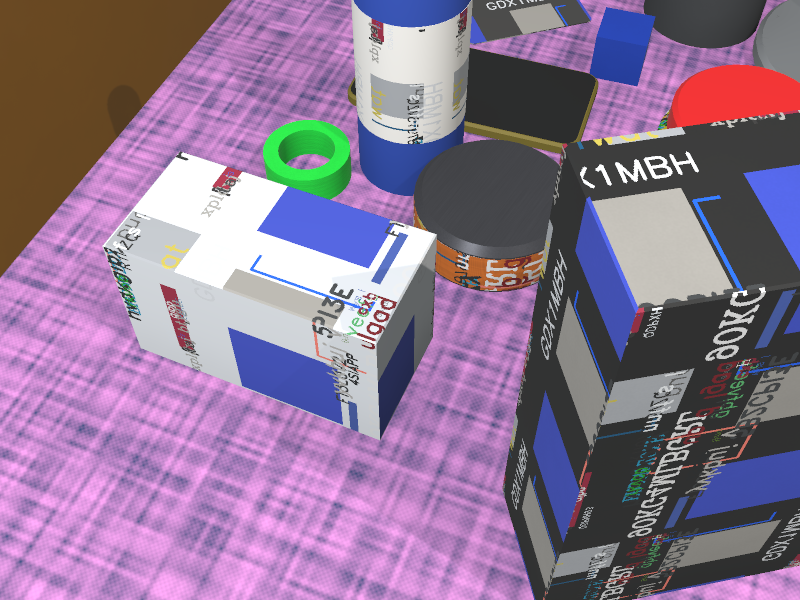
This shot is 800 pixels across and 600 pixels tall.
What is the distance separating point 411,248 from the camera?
0.42 meters

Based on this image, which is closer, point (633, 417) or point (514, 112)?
point (633, 417)

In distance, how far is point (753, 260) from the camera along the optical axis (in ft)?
0.80

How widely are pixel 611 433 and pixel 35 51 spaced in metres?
0.62

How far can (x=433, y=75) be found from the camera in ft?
1.59

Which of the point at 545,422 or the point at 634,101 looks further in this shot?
the point at 634,101

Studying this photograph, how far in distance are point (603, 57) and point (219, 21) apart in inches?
9.97

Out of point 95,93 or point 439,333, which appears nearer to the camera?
point 439,333

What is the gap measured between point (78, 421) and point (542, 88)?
331 millimetres

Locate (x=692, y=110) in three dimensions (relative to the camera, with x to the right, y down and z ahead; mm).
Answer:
(127, -82, 422)

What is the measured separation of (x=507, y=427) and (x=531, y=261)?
0.09 m

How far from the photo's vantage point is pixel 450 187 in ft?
1.66

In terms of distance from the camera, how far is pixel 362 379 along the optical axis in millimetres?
418

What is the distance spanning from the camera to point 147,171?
22.18 inches

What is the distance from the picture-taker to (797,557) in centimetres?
40.7

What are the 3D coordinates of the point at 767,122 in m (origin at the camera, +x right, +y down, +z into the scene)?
(0.104, -0.050, 0.275)

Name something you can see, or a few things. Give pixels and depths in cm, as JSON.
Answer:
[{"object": "box", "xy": [277, 290], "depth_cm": 40.8}]

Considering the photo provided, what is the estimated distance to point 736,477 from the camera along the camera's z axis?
327mm
